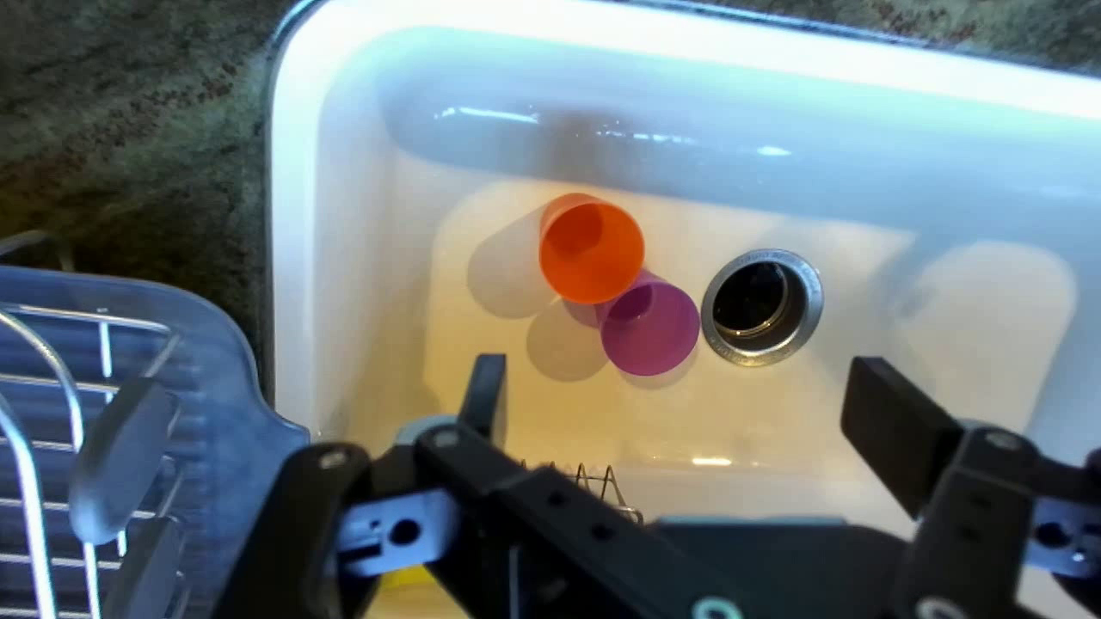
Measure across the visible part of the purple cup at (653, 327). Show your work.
Physical size ≈ 7.6 cm
Edge pixels: (610, 359), (692, 299)
Size in pixels = √((692 - 610)² + (359 - 299)²) = 102 px
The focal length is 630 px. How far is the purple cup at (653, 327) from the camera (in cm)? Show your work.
Depth = focal length · physical size / size in pixels = 630 · 7.6 / 102 = 46.9 cm
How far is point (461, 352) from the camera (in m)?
0.544
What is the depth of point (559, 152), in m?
0.492
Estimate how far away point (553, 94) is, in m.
0.477
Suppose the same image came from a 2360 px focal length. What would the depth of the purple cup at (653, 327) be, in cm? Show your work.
Depth = focal length · physical size / size in pixels = 2360 · 7.6 / 102 = 175.8 cm
